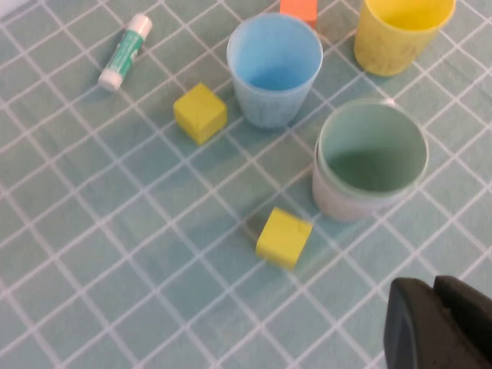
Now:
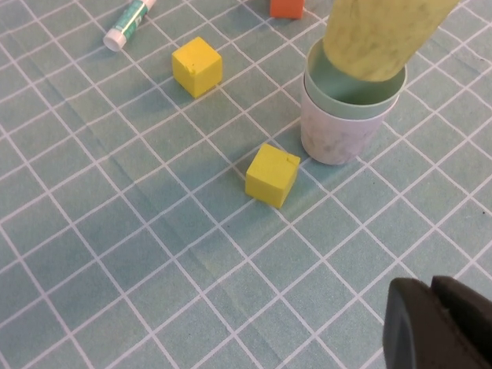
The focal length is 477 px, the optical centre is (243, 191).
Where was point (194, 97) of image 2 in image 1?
[199, 145]
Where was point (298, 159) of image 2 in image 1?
[309, 226]
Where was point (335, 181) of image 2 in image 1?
[349, 238]
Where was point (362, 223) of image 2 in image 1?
[376, 285]
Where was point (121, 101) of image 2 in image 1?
[122, 151]
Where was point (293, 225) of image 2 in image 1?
[306, 287]
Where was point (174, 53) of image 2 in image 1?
[175, 104]
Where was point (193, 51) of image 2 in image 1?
[196, 101]
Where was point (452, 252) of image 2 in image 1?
hidden
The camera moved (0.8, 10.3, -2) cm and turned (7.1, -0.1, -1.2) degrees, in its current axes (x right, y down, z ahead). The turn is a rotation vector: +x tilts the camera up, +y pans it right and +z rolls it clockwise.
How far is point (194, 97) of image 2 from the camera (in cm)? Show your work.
In image 1: (199, 145)
Lens distortion: small
With the camera's turn undone = (199, 145) rotated by (-7.1, 0.1, 1.2) degrees = (200, 203)
Parallax in y = 203 - 97 = 106 px
Pixels from centre = 203 - 191 = 12 px
Depth = (focal length · move down - pixels from centre · move ahead) / parallax = (477 · 10.3 - 12 · (-2)) / 106 = (4913.1 - (-24)) / 106 = 4937.1 / 106 = 46.6 cm
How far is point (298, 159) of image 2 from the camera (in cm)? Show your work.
In image 1: (309, 226)
Lens distortion: small
With the camera's turn undone = (309, 226) rotated by (-7.1, 0.1, 1.2) degrees = (310, 288)
Parallax in y = 288 - 159 = 129 px
Pixels from centre = 288 - 191 = 97 px
Depth = (focal length · move down - pixels from centre · move ahead) / parallax = (477 · 10.3 - 97 · (-2)) / 129 = (4913.1 - (-194)) / 129 = 5107.1 / 129 = 39.6 cm
